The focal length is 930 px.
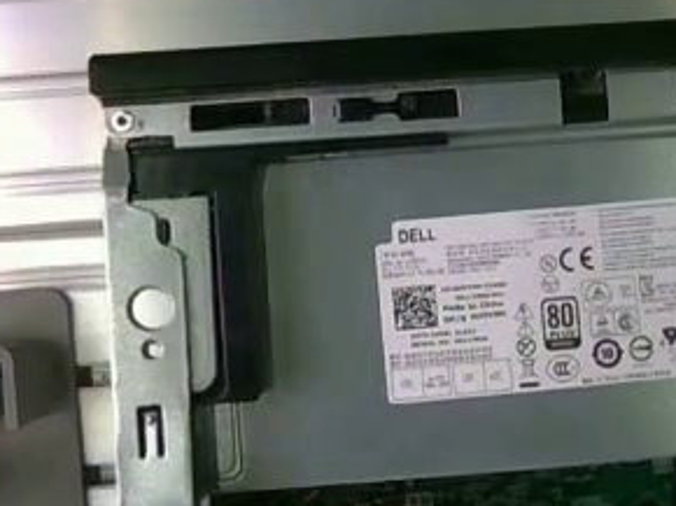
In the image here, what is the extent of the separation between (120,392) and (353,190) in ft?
0.227

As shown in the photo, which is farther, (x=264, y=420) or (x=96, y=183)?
(x=96, y=183)

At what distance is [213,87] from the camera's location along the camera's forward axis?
205mm

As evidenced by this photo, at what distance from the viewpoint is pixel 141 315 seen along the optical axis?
8.00 inches

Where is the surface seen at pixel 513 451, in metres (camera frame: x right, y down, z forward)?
(0.041, 0.046, 0.218)

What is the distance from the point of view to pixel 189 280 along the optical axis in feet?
0.666

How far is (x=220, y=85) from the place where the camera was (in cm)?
20.5

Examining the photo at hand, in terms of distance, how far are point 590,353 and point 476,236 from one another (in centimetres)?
3.8

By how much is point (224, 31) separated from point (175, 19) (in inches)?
0.81

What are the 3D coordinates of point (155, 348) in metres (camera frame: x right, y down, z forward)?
(-0.040, 0.021, 0.204)

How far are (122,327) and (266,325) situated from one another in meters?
0.033

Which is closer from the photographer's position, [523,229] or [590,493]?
[523,229]

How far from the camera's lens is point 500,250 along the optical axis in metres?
0.217

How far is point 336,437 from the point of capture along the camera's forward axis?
21.7cm

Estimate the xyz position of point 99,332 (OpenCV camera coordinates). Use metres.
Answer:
(-0.096, 0.031, 0.372)

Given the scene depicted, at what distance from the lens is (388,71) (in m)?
0.205

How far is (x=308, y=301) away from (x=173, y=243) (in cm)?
3.5

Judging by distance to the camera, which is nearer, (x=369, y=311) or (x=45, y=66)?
(x=369, y=311)

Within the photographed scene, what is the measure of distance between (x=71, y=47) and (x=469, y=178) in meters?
0.220

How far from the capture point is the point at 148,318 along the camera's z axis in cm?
20.3

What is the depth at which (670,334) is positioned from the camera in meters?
0.218
